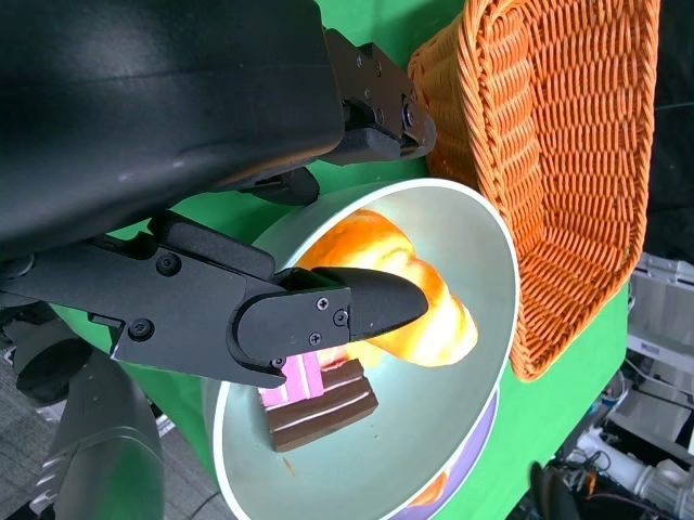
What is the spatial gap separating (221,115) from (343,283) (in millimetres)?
58

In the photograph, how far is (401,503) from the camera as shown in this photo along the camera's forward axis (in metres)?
0.28

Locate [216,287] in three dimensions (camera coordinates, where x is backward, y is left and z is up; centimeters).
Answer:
(-9.3, 3.0, -0.6)

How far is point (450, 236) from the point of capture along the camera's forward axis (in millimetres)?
279

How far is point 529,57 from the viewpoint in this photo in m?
0.34

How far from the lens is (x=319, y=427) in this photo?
0.843 feet

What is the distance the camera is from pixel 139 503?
0.36 meters

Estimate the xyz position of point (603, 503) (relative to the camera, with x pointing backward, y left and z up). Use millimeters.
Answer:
(-2332, -1392, -1351)

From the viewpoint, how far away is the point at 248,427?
9.63 inches

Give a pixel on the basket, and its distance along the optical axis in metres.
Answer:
(565, 163), 0.369 metres

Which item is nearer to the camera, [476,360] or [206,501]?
[476,360]

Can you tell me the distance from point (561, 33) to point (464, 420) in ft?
0.99

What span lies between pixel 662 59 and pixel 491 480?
29.45 inches

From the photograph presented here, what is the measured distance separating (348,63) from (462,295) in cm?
23.2

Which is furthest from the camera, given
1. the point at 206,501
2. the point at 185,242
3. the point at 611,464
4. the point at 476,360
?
the point at 611,464

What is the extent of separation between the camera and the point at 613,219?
373mm

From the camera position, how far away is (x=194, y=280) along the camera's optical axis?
0.09 m
